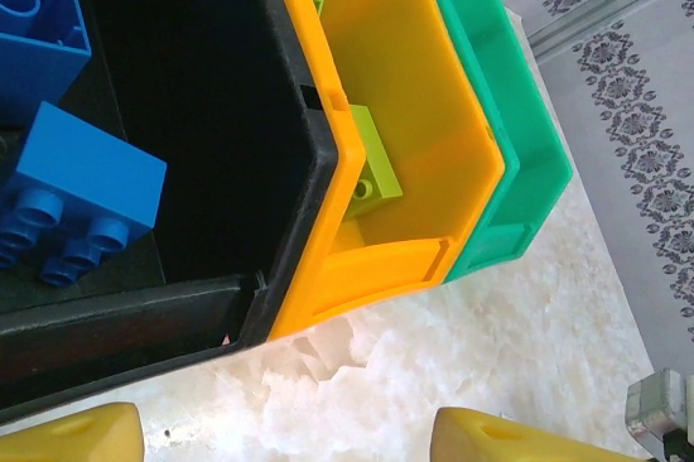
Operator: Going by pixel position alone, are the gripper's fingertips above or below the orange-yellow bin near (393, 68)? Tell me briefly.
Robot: In the image, the gripper's fingertips are below the orange-yellow bin near (393, 68).
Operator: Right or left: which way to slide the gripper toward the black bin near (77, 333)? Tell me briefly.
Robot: Left.
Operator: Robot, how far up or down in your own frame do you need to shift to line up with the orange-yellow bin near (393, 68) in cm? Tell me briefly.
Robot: Estimate: 5 centimeters up.
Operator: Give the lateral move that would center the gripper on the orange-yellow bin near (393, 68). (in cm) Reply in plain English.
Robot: 5 centimeters to the right to line up with the orange-yellow bin near (393, 68).
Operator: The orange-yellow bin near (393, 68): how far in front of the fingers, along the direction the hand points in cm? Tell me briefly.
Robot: Roughly 18 centimeters.
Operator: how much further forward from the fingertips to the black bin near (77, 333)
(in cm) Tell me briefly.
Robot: About 2 centimeters along the axis.
